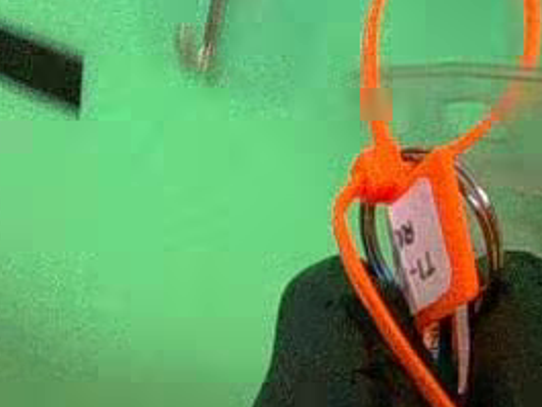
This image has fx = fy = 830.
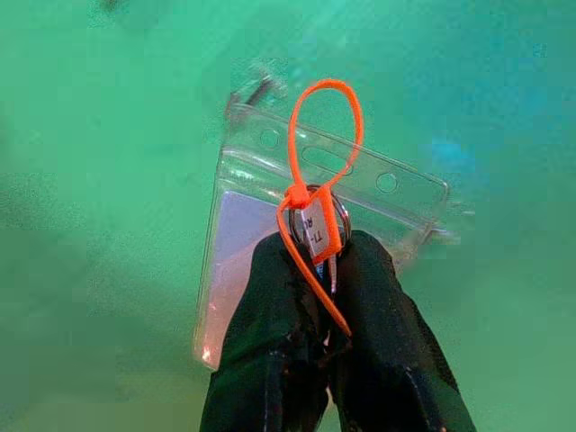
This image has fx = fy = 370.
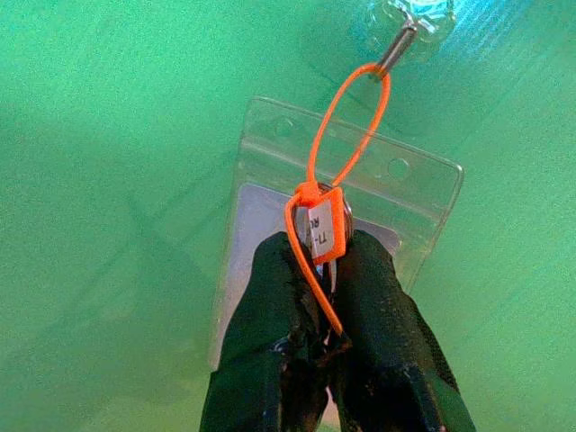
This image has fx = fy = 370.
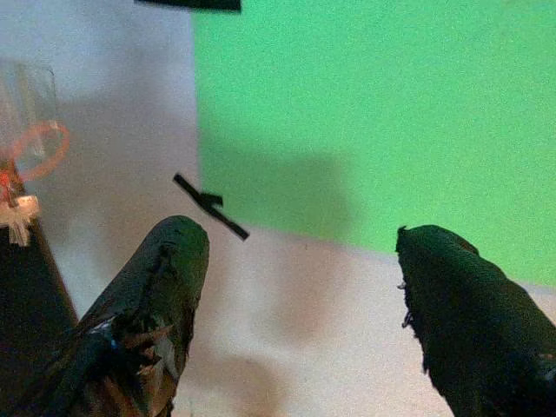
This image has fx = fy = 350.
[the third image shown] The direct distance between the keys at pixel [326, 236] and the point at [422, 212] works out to 2.1 inches.
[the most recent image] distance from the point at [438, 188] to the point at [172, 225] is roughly 12.5 inches
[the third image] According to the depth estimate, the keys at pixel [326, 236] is 3.2 inches from the camera.
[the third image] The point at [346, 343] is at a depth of 2.6 inches.
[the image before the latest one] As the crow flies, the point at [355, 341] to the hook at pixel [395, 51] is 3.3 inches.
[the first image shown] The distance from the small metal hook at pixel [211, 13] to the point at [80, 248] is 3.1 inches.
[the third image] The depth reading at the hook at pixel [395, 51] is 4.2 inches.
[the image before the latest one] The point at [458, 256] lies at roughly 5.0 inches from the camera.
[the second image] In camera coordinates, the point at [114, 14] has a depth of 5.8 inches.
